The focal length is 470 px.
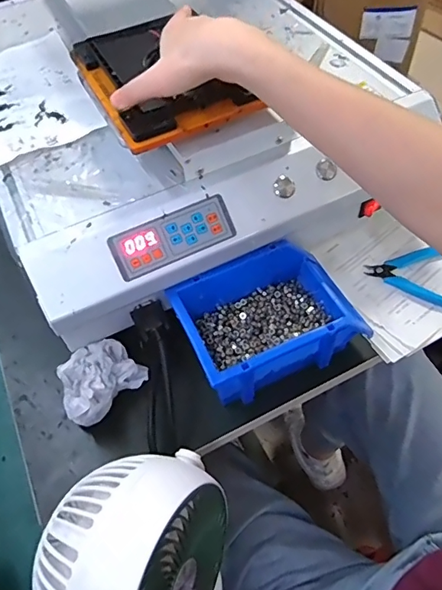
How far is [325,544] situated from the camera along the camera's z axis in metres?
0.638

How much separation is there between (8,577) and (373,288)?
1.527 ft

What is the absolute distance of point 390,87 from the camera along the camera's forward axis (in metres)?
0.530

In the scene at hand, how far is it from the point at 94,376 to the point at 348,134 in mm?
320

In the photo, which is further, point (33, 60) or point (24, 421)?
point (33, 60)

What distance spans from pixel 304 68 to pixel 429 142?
0.331 ft

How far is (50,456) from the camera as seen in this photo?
467 mm

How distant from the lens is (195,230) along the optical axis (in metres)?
0.445

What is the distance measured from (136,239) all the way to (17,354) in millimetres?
221

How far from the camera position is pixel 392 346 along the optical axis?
19.85 inches

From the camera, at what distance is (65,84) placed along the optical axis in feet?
1.881

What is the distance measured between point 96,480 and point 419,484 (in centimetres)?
43.8

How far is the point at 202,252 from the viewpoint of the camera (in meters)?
0.449

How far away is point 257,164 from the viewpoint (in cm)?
46.7

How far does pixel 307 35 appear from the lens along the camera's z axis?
1.989 ft

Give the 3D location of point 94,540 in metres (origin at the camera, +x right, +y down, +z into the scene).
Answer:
(-0.078, 0.152, 0.290)

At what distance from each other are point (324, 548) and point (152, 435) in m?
0.334

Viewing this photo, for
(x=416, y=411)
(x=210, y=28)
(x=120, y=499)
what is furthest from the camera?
(x=416, y=411)

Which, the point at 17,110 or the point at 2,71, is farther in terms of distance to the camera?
the point at 2,71

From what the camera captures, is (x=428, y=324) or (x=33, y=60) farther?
(x=33, y=60)

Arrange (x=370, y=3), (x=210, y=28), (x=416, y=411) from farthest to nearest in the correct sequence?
(x=370, y=3), (x=416, y=411), (x=210, y=28)

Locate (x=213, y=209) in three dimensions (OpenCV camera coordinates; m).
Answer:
(-0.007, -0.082, 0.450)

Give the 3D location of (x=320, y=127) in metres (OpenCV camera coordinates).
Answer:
(0.074, -0.123, 0.346)
